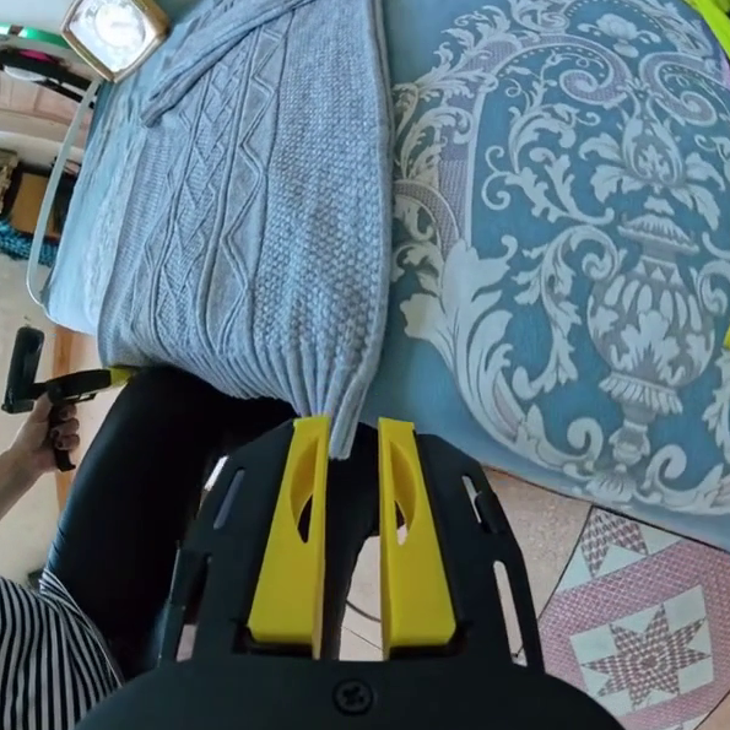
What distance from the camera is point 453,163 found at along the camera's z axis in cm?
24.7

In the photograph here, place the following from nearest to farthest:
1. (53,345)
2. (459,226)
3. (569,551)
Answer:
(459,226) < (569,551) < (53,345)

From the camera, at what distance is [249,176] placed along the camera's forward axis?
0.36 m

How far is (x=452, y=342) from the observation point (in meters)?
0.23

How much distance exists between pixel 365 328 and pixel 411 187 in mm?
126

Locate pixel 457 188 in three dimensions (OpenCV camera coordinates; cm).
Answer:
(6.9, -13.5, 24.3)

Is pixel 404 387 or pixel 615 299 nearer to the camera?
pixel 615 299

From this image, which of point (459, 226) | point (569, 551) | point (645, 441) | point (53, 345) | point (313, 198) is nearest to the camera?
point (645, 441)

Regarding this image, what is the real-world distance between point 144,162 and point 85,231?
0.43 m

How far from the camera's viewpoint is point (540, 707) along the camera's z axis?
0.106 ft

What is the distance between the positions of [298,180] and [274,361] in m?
0.18

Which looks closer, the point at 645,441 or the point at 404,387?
the point at 645,441

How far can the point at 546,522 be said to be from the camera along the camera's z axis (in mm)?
718

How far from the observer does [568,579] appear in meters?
0.65

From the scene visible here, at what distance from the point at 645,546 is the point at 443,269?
0.84 meters

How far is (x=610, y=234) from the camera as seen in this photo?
18.4 centimetres

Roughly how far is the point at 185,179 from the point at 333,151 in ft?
0.93

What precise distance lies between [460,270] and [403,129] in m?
0.16

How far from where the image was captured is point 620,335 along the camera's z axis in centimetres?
17.5

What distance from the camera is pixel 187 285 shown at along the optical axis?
1.231 feet

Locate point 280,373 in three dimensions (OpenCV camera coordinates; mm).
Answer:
(-74, 6, 295)

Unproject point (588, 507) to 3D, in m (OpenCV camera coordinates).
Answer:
(0.543, 0.315, 0.674)
